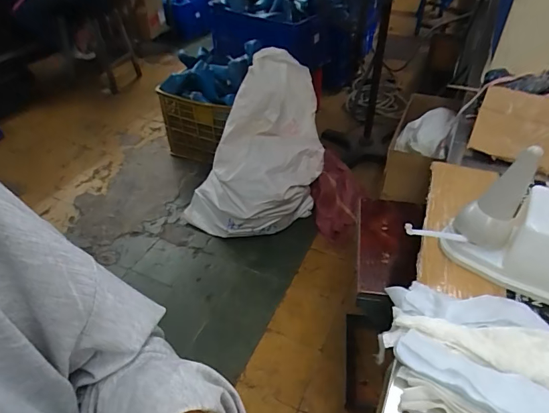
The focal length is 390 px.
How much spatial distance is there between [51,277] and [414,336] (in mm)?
379

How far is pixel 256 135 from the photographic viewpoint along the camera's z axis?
62.41 inches

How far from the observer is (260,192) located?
152.0 centimetres

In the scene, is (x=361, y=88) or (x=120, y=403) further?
(x=361, y=88)

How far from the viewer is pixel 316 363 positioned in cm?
128.0

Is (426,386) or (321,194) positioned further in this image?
(321,194)

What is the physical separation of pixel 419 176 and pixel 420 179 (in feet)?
0.03

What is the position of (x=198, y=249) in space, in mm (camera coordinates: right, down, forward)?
(-328, 186, 1683)

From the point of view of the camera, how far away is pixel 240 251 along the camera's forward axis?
1.64 metres

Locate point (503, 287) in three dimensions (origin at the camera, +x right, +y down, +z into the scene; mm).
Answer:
(302, 107, 515)

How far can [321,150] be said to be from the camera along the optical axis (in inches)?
62.91

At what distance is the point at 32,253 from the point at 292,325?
126.7 centimetres

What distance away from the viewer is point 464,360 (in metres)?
0.42

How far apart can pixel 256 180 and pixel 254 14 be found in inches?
40.61

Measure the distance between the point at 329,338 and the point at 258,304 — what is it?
0.28 m

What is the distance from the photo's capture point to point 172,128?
81.71 inches

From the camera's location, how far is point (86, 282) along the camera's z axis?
22.6 cm

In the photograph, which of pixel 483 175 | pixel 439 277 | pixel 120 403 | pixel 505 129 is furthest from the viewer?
pixel 505 129

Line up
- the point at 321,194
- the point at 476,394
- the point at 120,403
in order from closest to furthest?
the point at 120,403
the point at 476,394
the point at 321,194

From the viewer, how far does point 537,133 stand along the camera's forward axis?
0.74 meters

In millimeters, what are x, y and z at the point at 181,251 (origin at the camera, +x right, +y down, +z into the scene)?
(-401, 191, 1677)

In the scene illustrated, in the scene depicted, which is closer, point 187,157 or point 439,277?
point 439,277

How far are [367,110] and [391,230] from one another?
1.69 m
